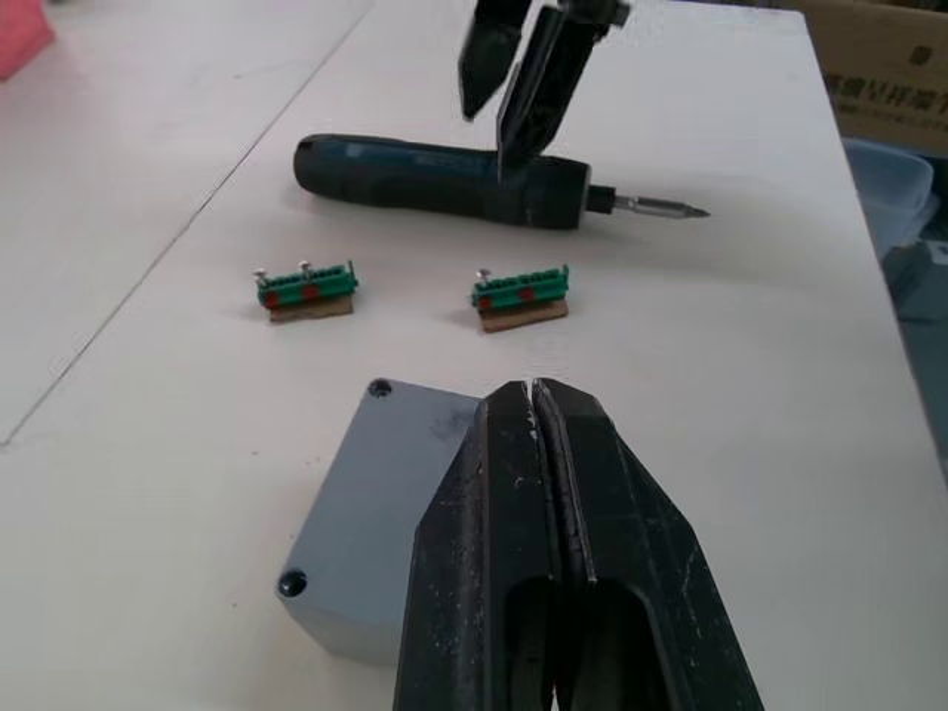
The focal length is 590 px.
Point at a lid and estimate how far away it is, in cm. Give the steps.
Pixel: (388, 491)
Edge pixels: (328, 649), (413, 385)
Span in the image = √((413 − 328)² + (649 − 385)²) = 277 px
Real span ≈ 8.5 cm
Depth = focal length × real span ÷ span in the image = 590 × 8.5 ÷ 277 = 18.1 cm
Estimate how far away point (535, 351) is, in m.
0.282
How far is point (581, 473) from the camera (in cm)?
6.8
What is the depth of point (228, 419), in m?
0.260
